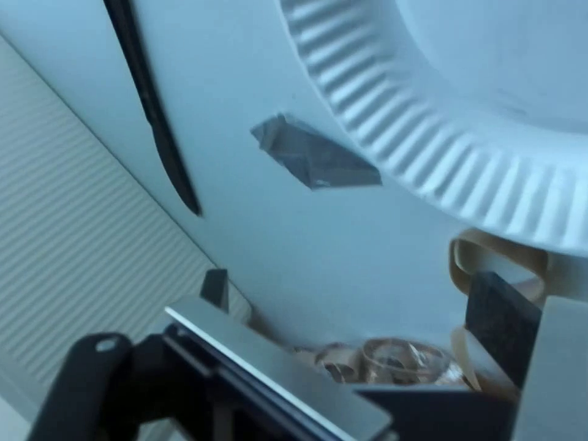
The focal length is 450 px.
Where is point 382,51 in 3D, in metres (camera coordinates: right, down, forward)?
(0.036, -0.069, 0.187)

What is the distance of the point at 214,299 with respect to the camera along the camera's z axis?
0.129 metres

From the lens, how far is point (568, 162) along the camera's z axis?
0.174 m

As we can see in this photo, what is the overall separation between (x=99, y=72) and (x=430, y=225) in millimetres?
236

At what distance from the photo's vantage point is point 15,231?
28.9 centimetres

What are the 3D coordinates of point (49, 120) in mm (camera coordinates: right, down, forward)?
(-185, -76, 329)

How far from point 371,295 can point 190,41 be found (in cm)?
18.4

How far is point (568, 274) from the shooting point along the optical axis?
0.672 ft

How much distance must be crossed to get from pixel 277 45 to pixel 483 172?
10.8 centimetres

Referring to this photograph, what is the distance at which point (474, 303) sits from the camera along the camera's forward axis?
0.536ft

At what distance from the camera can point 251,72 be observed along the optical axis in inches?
9.04

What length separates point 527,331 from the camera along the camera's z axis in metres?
0.132

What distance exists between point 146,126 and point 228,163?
71mm

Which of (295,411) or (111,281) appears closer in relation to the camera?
(295,411)

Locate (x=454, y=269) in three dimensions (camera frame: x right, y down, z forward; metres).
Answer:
(0.080, 0.025, 0.231)

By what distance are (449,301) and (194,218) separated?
0.193m

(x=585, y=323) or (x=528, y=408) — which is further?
(x=585, y=323)

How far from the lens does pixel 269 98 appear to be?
0.233 meters

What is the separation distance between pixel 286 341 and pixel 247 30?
0.857ft

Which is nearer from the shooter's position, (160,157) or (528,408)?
(528,408)

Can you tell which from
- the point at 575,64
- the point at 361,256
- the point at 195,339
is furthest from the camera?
the point at 361,256

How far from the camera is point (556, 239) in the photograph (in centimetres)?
17.4

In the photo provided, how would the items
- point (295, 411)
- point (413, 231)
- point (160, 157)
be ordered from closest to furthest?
point (295, 411) → point (413, 231) → point (160, 157)
